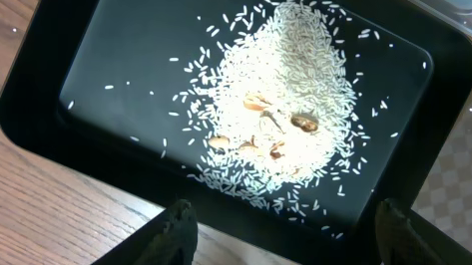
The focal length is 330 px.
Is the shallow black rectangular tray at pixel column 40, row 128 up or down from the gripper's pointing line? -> down
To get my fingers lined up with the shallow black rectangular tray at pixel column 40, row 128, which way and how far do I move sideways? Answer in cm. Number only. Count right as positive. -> -17
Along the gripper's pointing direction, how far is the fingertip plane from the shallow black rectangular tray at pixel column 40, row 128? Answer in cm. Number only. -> 12
